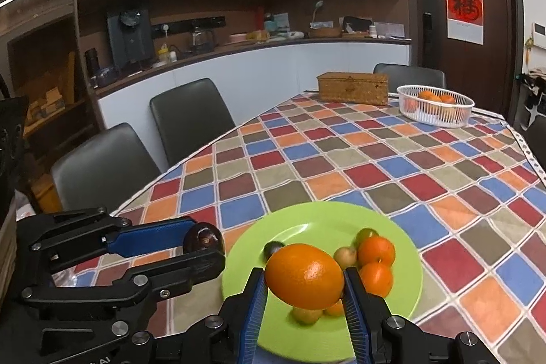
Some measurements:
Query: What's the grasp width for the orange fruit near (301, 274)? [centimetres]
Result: 3.6 centimetres or so.
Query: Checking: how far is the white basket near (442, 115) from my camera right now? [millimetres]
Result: Close to 647 millimetres.
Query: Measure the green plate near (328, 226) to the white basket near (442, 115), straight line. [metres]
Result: approx 0.581 metres
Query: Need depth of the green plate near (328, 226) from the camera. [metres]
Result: 0.333 metres, roughly.
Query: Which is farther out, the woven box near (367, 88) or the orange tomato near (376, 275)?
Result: It's the woven box.
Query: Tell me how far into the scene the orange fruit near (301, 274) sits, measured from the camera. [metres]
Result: The camera is 0.104 metres from the orange fruit near (301, 274).
